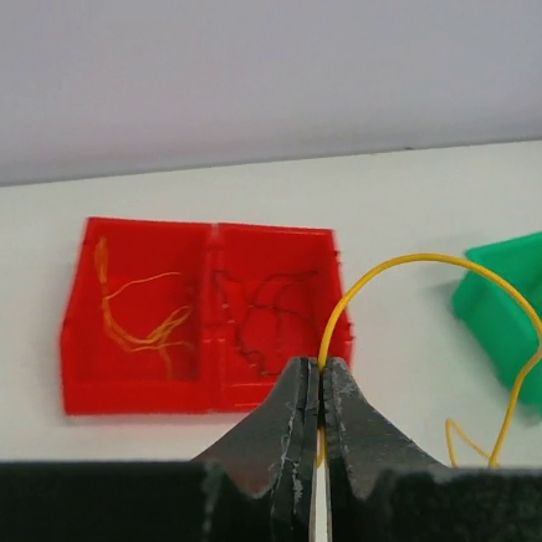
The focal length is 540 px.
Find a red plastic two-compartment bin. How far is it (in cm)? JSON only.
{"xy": [202, 301], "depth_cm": 46.7}
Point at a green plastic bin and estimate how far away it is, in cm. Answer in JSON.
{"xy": [505, 341], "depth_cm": 55.3}
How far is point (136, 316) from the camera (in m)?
0.533
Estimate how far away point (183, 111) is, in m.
0.645
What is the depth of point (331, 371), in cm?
12.8
